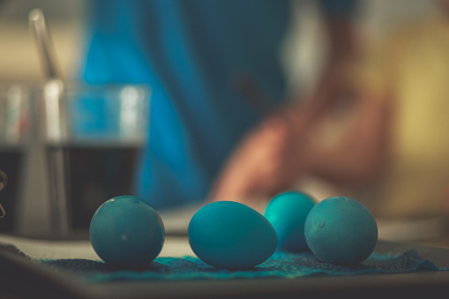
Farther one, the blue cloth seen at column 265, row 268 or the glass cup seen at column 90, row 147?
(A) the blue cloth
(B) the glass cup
(B) the glass cup
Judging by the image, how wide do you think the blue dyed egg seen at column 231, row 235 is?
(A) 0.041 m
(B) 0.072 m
(A) 0.041 m
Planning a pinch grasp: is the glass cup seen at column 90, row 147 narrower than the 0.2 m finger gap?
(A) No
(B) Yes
(B) Yes
